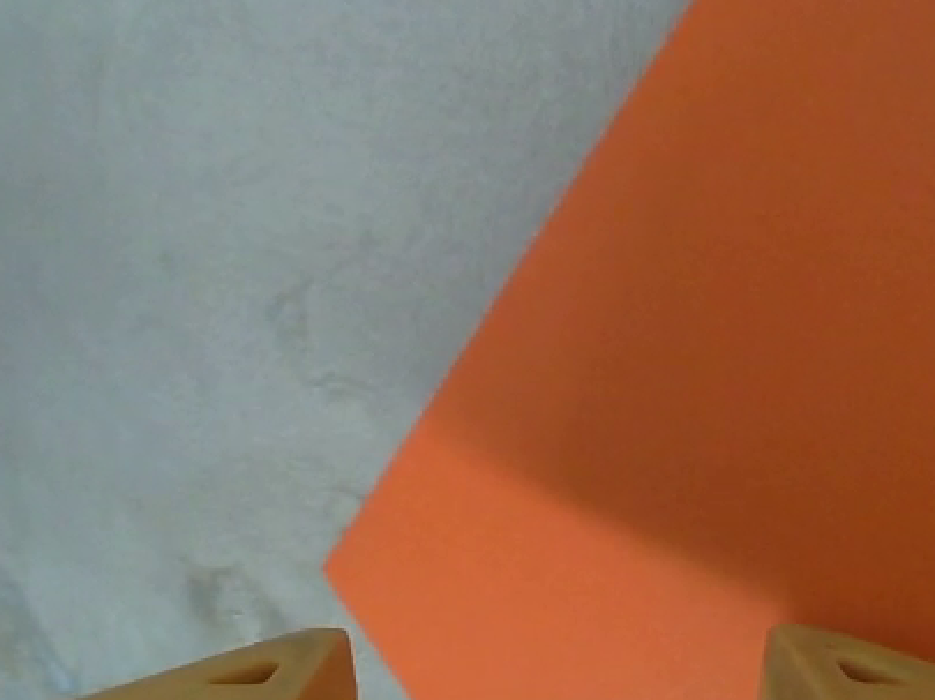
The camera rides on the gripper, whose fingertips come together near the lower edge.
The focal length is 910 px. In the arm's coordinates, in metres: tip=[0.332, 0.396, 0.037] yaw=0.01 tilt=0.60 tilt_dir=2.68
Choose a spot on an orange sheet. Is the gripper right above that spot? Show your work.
Orange sheet: pixel (894, 340)
Spot straight below the gripper: (634, 602)
Error right in the picture ≈ 0.027 m
Error up in the picture ≈ 0.035 m
Picture right, in the arm's axes = (cos(yaw), sin(yaw)) = (cos(0.01), sin(0.01)) = (1.000, 0.010)
Picture up, in the arm's axes = (-sin(yaw), cos(yaw)) = (-0.010, 1.000)
Move = error right × picture right + error up × picture up = 0.027 × (1.000, 0.010) + 0.035 × (-0.010, 1.000) = (0.027, 0.035) m
New position = tip + move = (0.332, 0.396) + (0.027, 0.035) = (0.359, 0.431) m
Length of the move = √(0.027² + 0.035²) = 0.044 m
Lined up (within 0.02 m)? 0.044 ≥ 0.02, so no
